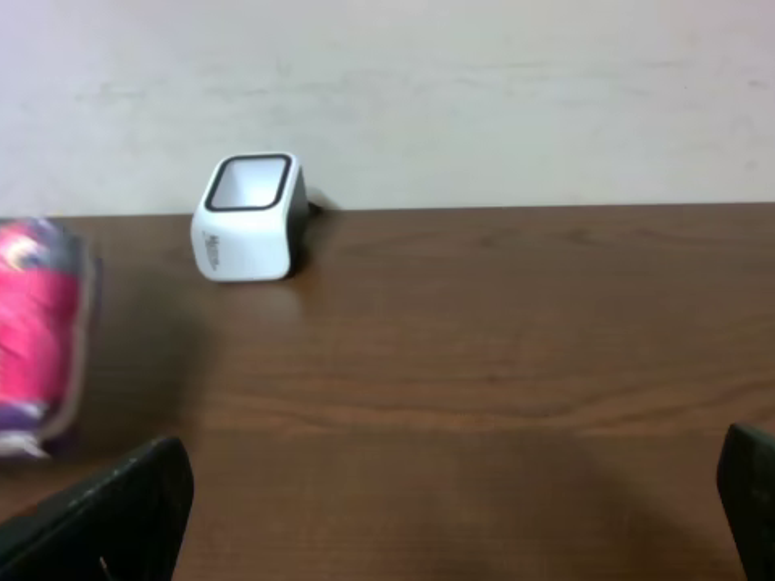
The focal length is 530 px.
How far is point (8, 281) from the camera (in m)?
0.270
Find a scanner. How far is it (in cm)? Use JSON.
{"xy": [249, 218], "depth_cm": 45.1}
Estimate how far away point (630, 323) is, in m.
0.401
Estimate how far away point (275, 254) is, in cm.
46.0
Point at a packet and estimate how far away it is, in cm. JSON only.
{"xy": [7, 338], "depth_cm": 25.9}
